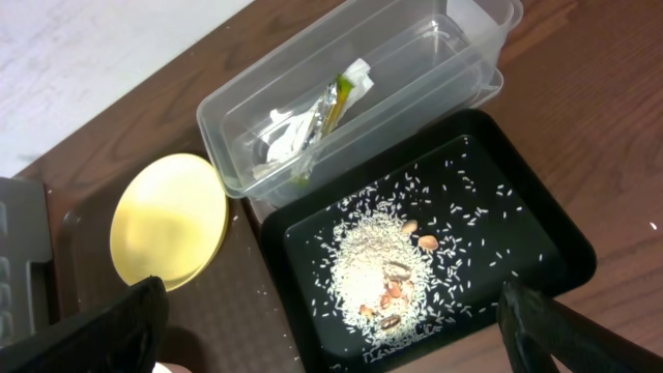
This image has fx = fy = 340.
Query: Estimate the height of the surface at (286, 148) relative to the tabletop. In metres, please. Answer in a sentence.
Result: It's 0.028m up.
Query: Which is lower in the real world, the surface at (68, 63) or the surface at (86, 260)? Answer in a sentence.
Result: The surface at (86, 260) is lower.
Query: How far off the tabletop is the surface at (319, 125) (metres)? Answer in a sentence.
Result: Its height is 0.045m.
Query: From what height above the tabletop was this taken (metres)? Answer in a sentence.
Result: It's 0.361m up.
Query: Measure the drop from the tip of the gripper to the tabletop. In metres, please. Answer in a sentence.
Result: The drop is 0.265m.
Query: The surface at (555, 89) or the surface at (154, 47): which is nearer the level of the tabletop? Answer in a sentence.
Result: The surface at (555, 89) is lower.
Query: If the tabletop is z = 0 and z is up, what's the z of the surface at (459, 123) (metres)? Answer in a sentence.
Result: Its height is 0.026m.
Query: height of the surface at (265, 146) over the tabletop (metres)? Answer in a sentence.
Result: It's 0.022m up.
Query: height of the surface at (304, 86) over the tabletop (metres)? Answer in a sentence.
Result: Its height is 0.036m.
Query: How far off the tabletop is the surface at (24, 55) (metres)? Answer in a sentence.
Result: Its height is 0.131m.
